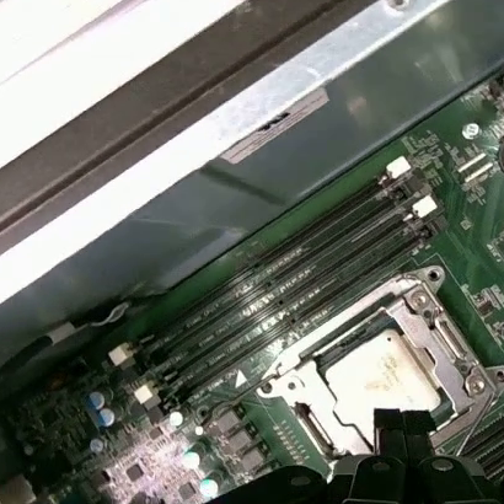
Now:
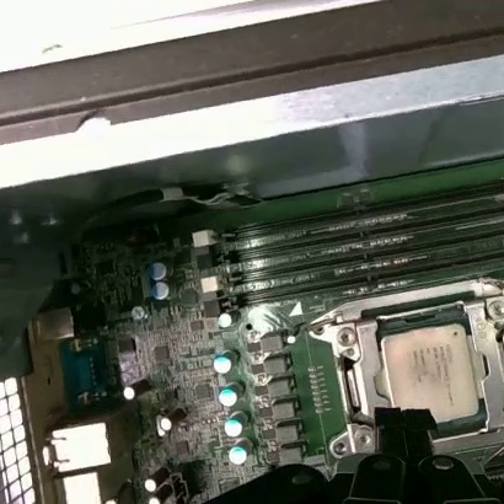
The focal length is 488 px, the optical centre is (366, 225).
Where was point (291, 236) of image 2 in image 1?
[207, 313]
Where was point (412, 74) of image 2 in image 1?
[82, 203]
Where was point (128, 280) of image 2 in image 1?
[76, 419]
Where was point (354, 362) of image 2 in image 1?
[310, 404]
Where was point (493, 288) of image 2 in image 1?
[408, 281]
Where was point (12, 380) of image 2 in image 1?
out of view
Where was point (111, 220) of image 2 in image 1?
[24, 377]
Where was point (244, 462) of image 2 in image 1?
out of view
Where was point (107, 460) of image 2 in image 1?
out of view
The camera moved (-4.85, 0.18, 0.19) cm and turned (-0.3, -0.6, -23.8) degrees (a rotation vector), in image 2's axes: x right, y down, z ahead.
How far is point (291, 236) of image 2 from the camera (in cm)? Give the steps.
In image 1: (207, 313)
Lens distortion: small
With the camera's turn undone = (207, 313) rotated by (0.3, 0.6, 23.8) degrees = (191, 240)
Parallax in x = 191 - 291 = -100 px
Pixels from centre = 191 - 366 = -175 px
Depth = (focal length · move right - pixels from centre · move ahead) / parallax = (488 · (-4.85) - (-175) · 0.19) / (-100) = (-2366.8 - (-33.25)) / (-100) = -2333.55 / (-100) = 23.3 cm
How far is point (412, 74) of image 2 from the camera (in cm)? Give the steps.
In image 1: (82, 203)
Lens distortion: small
With the camera's turn undone = (82, 203) rotated by (0.3, 0.6, 23.8) degrees = (122, 89)
Parallax in x = 122 - 412 = -290 px
Pixels from centre = 122 - 366 = -244 px
Depth = (focal length · move right - pixels from centre · move ahead) / parallax = (488 · (-4.85) - (-244) · 0.19) / (-290) = (-2366.8 - (-46.36)) / (-290) = -2320.44 / (-290) = 8.0 cm
